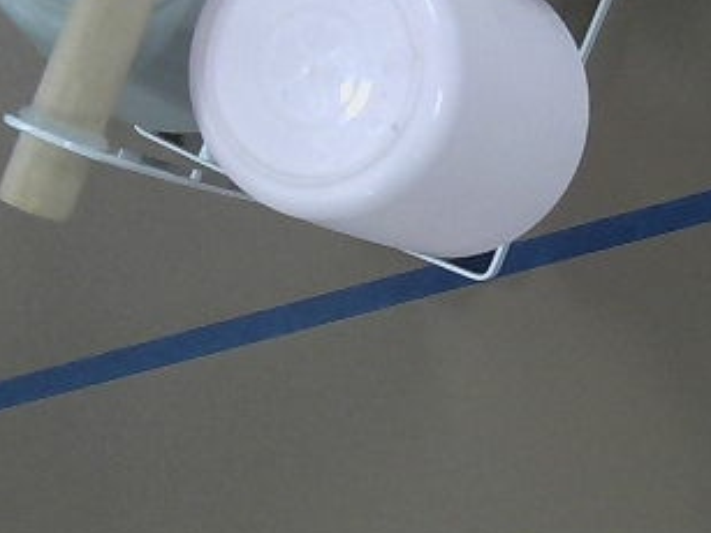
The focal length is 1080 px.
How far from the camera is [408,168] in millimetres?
203

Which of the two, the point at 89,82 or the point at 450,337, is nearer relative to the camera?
the point at 89,82

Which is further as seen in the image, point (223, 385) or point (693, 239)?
point (223, 385)

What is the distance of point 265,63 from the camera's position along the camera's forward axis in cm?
21.1

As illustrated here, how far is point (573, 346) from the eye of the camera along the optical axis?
0.350 m

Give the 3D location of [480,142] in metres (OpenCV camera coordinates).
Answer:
(0.025, -0.024, 0.212)

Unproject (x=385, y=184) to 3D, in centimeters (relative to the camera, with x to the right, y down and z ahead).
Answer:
(0.6, -1.5, 20.4)

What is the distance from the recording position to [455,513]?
0.360m

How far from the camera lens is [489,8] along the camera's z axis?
0.220m

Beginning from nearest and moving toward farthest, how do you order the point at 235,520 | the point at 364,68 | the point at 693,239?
the point at 364,68 → the point at 693,239 → the point at 235,520

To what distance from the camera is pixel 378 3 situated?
0.664 ft

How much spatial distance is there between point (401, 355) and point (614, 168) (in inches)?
3.74

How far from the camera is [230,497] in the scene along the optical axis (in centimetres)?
38.0

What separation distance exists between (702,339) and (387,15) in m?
0.188

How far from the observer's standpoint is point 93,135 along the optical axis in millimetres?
209

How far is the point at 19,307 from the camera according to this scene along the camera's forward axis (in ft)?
1.318

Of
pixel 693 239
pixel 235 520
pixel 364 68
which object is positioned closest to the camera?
pixel 364 68

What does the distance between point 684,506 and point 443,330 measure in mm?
98

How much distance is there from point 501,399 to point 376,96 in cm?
17.7

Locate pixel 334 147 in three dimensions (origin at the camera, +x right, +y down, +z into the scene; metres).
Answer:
(-0.004, -0.023, 0.206)

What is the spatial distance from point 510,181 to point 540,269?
127mm

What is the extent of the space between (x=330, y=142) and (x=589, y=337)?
0.171 m

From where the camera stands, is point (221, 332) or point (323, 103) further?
point (221, 332)
